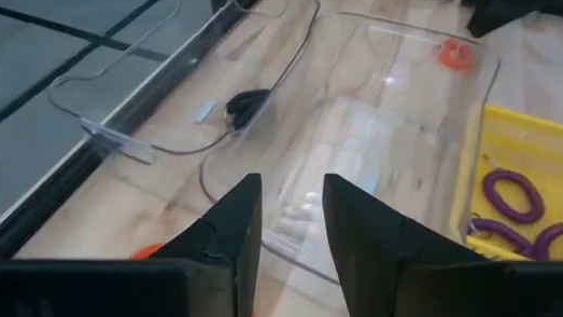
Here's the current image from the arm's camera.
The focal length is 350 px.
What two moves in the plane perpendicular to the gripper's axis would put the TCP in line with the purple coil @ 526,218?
right: 219 millimetres, down: 119 millimetres
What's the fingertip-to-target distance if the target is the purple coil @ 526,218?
296 millimetres
